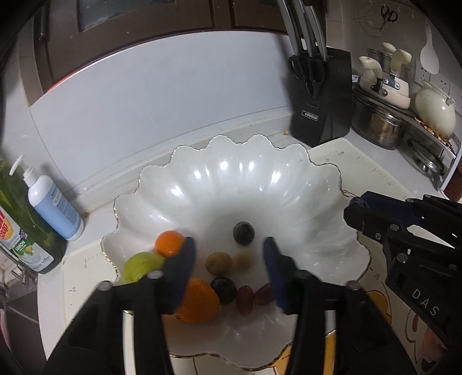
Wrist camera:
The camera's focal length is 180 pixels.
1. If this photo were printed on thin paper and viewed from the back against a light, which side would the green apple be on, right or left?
Right.
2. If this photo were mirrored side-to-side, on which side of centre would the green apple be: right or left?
Right.
